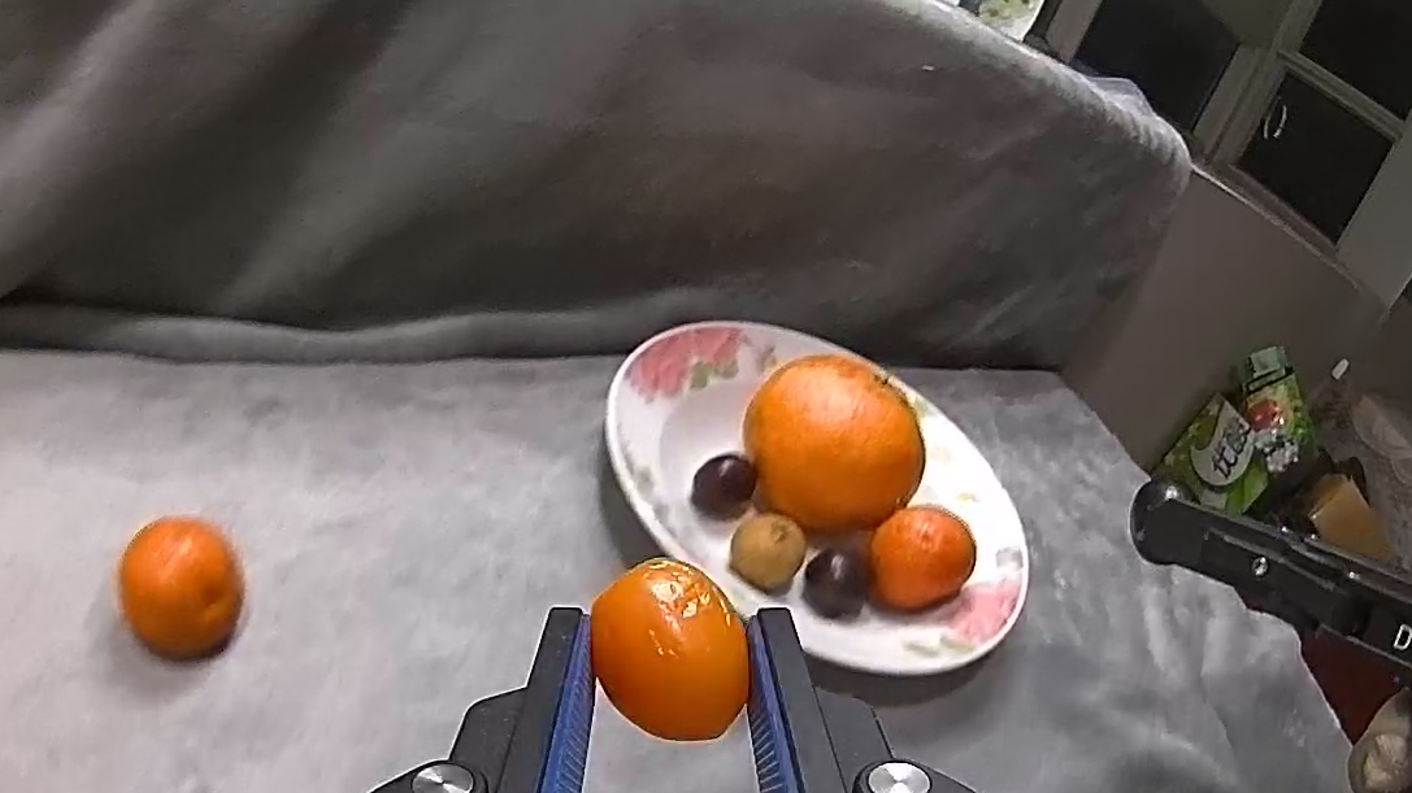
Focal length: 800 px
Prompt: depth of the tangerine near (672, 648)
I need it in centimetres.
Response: Approximately 10.9 cm.

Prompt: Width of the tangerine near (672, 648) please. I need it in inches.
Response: My estimate is 0.9 in.

